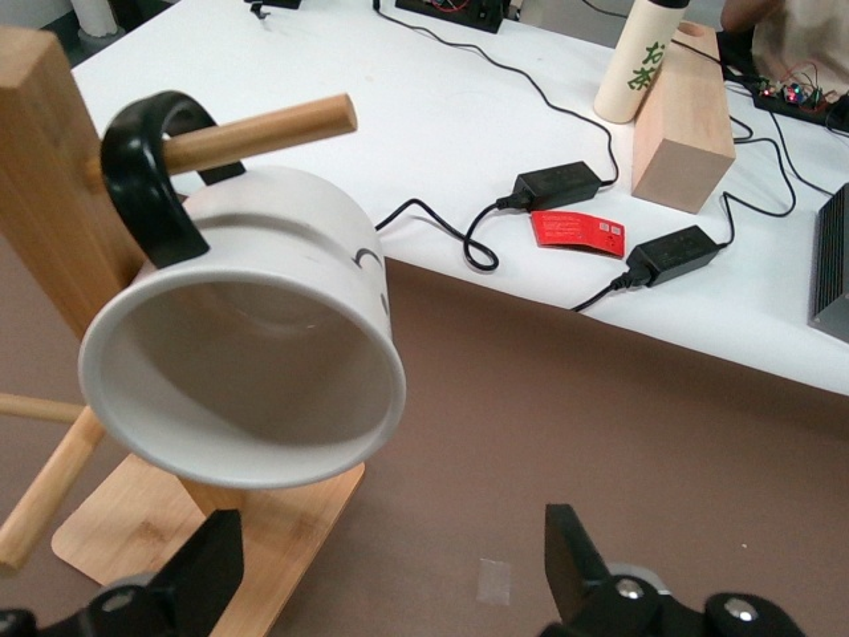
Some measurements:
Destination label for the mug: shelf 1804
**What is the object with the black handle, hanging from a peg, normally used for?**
Holding drinks

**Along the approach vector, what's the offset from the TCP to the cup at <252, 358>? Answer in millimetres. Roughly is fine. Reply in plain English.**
52 mm more.

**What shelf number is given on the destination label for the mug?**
The label gives shelf 1804 for the mug.

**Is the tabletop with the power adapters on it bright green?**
No, that tabletop is white.

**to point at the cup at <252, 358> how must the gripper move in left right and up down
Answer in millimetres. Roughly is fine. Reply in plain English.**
The move is 63 mm left and 43 mm up.

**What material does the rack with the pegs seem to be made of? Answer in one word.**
Wood

